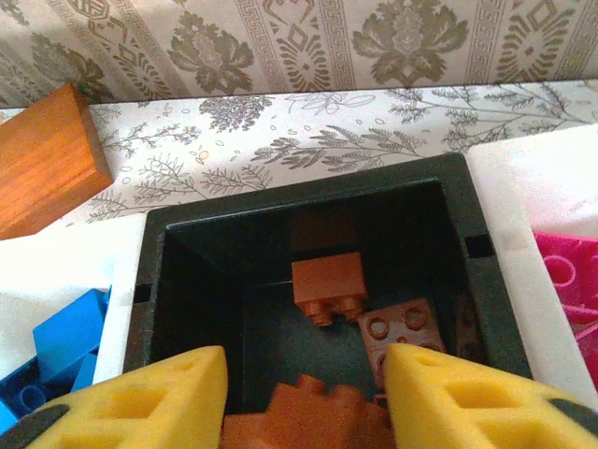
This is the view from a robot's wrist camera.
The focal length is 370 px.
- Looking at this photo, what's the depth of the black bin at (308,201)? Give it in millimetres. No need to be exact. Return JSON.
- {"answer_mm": 129}
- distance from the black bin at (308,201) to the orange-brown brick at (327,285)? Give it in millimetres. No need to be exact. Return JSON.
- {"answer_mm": 47}
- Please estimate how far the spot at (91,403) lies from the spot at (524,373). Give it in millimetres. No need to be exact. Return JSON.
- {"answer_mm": 97}
